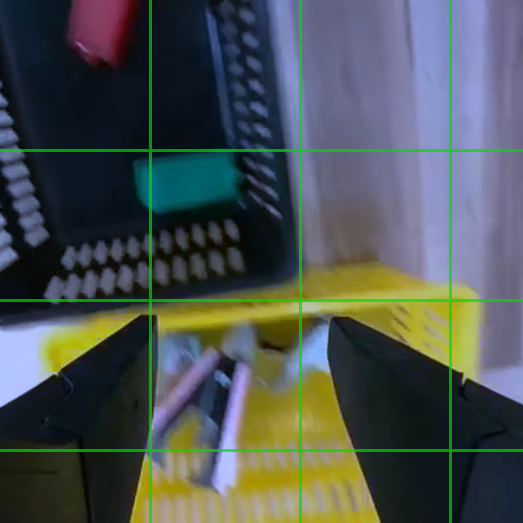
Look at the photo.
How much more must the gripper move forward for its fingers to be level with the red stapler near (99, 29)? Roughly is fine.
3 inches

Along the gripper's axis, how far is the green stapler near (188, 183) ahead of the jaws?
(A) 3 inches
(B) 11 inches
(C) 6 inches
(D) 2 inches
(A) 3 inches

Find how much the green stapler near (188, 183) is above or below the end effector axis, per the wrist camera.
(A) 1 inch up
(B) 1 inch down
(A) 1 inch up

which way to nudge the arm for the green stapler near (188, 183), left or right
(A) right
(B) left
(B) left

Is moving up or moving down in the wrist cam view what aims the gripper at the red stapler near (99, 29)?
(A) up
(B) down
(A) up

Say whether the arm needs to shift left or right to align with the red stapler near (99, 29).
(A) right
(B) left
(B) left

